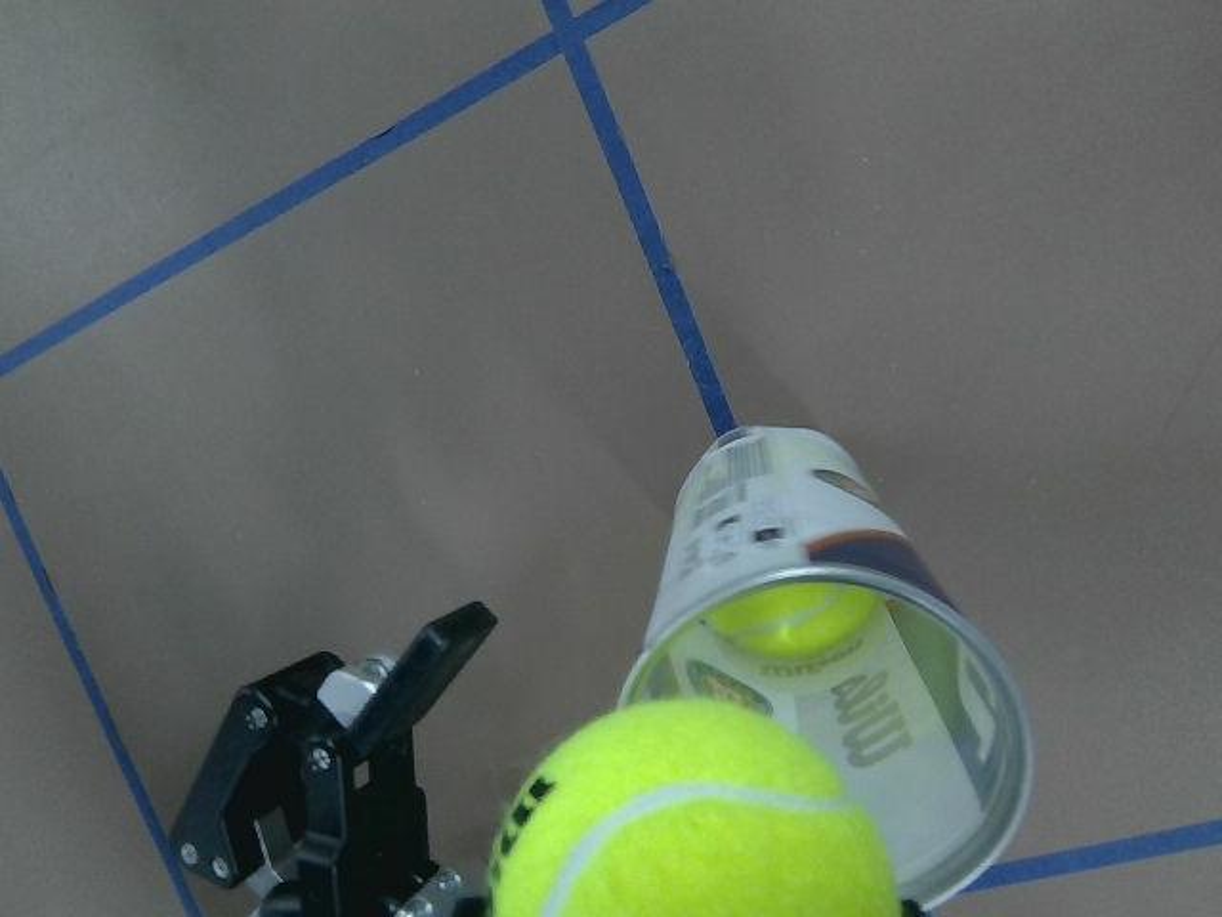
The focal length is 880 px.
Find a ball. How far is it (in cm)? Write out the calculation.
Location: (680, 807)
Edge pixels: (512, 808), (860, 808)
Size in the image = 860 - 512 = 348 px
Actual size: about 5.8 cm
Depth = focal length * actual size / size in the image = 880 * 5.8 / 348 = 14.7 cm
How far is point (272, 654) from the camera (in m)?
0.468
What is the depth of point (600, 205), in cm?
37.6
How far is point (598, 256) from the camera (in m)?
0.380
